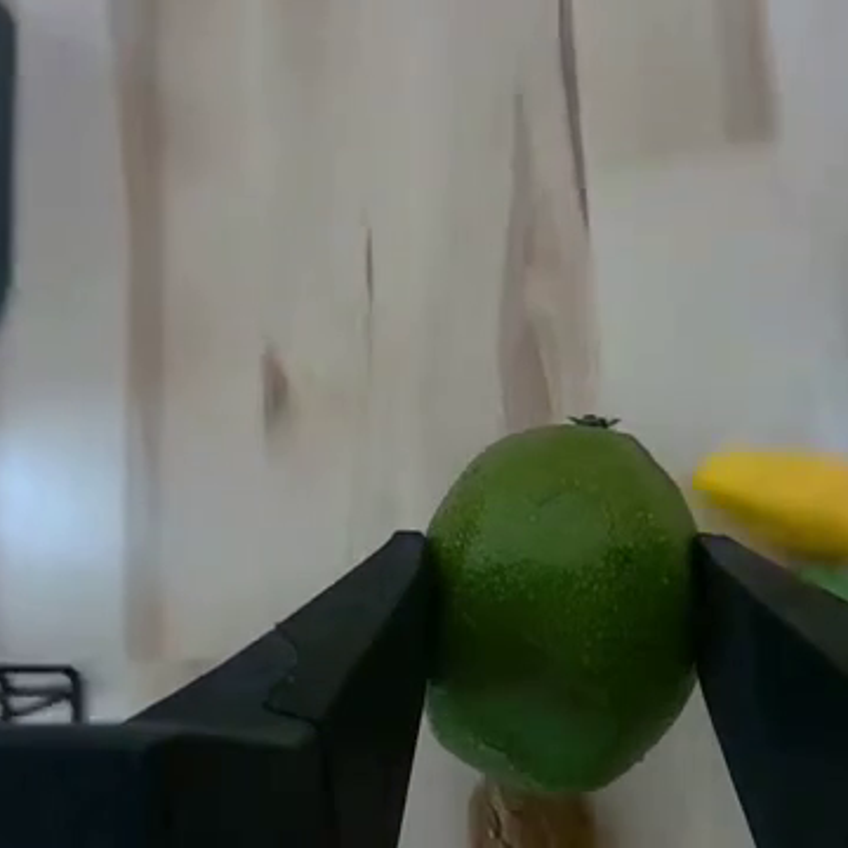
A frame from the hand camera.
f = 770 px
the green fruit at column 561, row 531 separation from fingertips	12 millimetres
